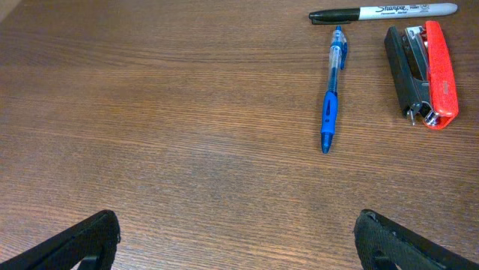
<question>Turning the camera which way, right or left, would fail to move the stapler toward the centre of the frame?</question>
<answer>Left.</answer>
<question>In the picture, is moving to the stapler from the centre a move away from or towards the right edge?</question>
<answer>Towards.</answer>
